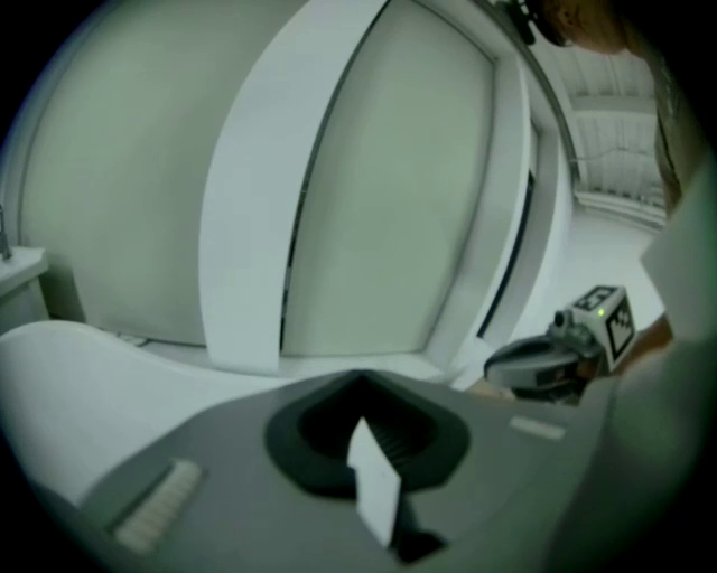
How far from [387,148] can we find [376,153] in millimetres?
48

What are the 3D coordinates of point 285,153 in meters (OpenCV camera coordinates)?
(-0.158, -0.278, 0.280)

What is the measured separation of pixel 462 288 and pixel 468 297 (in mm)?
57

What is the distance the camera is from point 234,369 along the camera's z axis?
0.400 metres

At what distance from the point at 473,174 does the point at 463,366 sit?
1.054m

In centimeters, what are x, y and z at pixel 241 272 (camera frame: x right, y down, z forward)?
(-26.8, -3.3, 33.2)

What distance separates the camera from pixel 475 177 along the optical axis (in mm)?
649

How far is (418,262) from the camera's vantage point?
27.55 inches

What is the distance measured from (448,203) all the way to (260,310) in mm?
807

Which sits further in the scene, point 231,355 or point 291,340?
point 291,340

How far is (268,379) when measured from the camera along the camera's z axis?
0.418 m

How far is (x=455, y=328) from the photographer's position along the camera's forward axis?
2.556 ft

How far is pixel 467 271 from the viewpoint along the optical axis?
75.1 centimetres

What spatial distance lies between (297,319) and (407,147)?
2.511 feet

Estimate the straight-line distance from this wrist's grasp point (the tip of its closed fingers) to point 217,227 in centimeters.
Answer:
39.3

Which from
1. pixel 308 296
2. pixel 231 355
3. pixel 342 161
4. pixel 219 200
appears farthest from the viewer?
pixel 308 296

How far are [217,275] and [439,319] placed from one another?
95.1 centimetres

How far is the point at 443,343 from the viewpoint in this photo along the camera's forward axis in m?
0.829

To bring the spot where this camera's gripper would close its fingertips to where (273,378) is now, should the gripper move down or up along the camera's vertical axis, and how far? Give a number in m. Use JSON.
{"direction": "down", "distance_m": 0.217}

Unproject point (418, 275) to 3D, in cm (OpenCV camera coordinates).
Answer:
(25.3, -5.0, 72.5)

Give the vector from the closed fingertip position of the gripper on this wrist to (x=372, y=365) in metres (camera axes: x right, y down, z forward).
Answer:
(0.044, 0.308, 0.626)

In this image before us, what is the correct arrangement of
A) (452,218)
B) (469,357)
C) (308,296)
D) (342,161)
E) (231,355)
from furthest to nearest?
(469,357) > (452,218) > (308,296) > (342,161) > (231,355)

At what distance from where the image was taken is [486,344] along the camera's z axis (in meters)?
1.240

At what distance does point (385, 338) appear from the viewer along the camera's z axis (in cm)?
79.2

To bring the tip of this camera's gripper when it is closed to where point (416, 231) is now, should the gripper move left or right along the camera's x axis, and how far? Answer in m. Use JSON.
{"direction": "right", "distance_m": 0.212}

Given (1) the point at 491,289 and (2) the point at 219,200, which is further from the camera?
(1) the point at 491,289

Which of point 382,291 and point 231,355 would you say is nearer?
point 231,355
